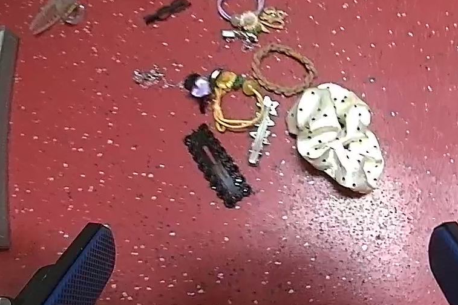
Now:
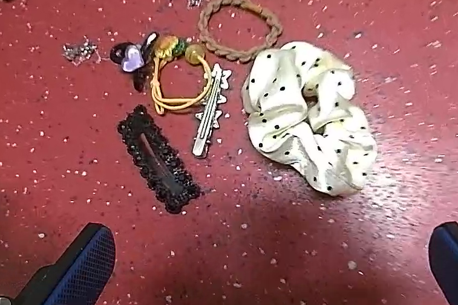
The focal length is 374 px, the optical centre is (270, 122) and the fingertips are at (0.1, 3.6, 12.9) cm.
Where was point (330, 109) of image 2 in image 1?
[353, 132]
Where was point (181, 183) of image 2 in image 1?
[238, 184]
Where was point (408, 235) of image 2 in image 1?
[406, 226]
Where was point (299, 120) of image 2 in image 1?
[334, 137]
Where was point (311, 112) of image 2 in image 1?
[340, 133]
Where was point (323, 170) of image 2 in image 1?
[350, 172]
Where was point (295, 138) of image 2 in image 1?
[331, 149]
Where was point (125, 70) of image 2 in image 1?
[194, 95]
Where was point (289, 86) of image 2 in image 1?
[329, 114]
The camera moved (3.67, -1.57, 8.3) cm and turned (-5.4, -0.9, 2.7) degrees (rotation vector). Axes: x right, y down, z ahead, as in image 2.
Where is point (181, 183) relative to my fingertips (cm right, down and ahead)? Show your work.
In image 1: (238, 184)
Lens distortion: small
Corrected for the turn = (238, 184) rotated by (5.4, 0.9, -2.7) degrees = (246, 149)
Disparity in x = 246 - 181 = 65 px
Pixels from centre = 246 - 270 = -24 px
Depth = (focal length * move right - pixels from centre * move ahead) / disparity = (374 * 3.67 - (-24) * 8.3) / 65 = (1372.58 - (-199.2)) / 65 = 1571.78 / 65 = 24.2 cm
Right of the camera: about -5.9 cm
Down from the camera: about 4.1 cm
From the fingertips = (right, down, depth) - fingertips = (-5.9, 4.1, 24.2) - (0.1, 3.6, 12.9) = (-6.0, 0.5, 11.3) cm
Would closing now pinch that exact spot? no
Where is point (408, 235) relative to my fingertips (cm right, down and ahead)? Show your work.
In image 1: (406, 226)
Lens distortion: large, but it mostly cancels out here
Corrected for the turn = (406, 226) rotated by (5.4, 0.9, -2.7) degrees = (414, 183)
Disparity in y = 183 - 235 = -52 px
Pixels from centre = 183 - 122 = 61 px
Depth = (focal length * move down - pixels from centre * move ahead) / disparity = (374 * (-1.57) - 61 * 8.3) / (-52) = (-587.18 - 506.3) / (-52) = -1093.48 / (-52) = 21.0 cm
Right of the camera: about 8.4 cm
Down from the camera: about 6.9 cm
From the fingertips = (right, down, depth) - fingertips = (8.4, 6.9, 21.0) - (0.1, 3.6, 12.9) = (8.3, 3.3, 8.1) cm
Would closing now pinch that exact spot? no
